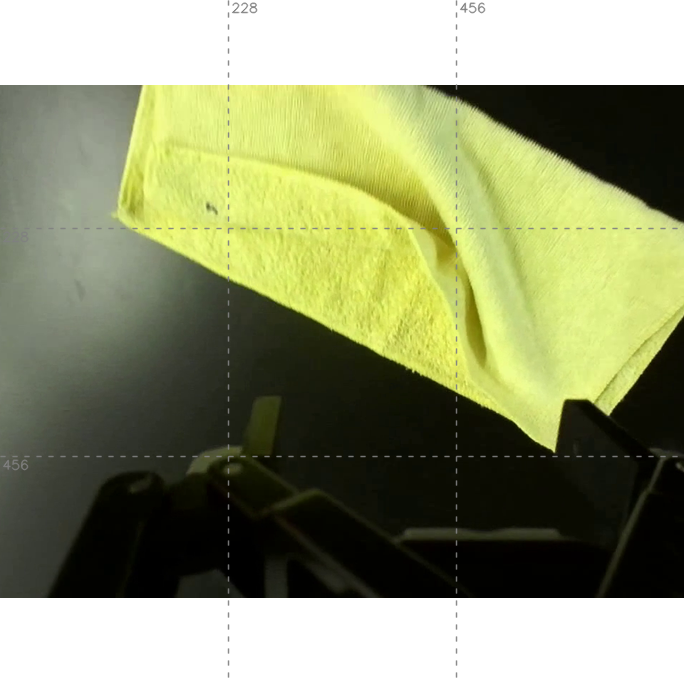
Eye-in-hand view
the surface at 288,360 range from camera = 14 inches
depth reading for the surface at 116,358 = 15 inches
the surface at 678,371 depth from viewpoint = 12 inches
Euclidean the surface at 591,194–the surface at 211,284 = 9 inches
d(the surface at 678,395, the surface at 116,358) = 15 inches
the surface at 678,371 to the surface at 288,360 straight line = 9 inches
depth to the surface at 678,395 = 13 inches
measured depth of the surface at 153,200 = 13 inches
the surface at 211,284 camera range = 14 inches
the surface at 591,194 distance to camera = 11 inches
